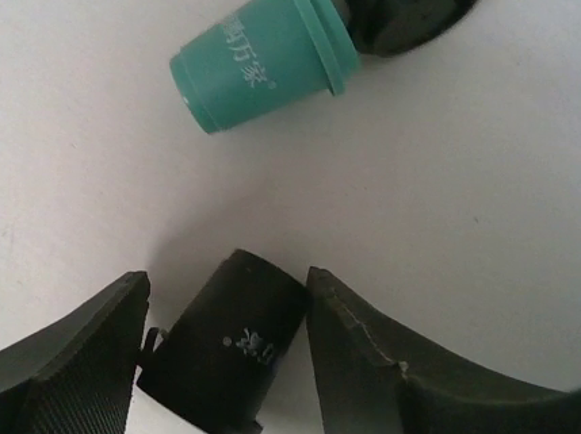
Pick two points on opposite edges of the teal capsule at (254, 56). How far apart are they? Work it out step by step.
True size ~ 4.2 cm
Edges: (180, 94), (339, 15)
Size in pixels = sqrt((339 - 180)**2 + (94 - 15)**2) = 178 px
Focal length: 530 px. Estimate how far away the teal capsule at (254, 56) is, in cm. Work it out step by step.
Depth = focal length * true size / size in pixels = 530 * 4.2 / 178 = 12.5 cm
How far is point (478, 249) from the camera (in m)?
0.144
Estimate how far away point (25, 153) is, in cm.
15.7
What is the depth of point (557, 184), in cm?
14.3
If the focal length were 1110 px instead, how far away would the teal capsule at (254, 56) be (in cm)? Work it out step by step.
Depth = focal length * true size / size in pixels = 1110 * 4.2 / 178 = 26.2 cm
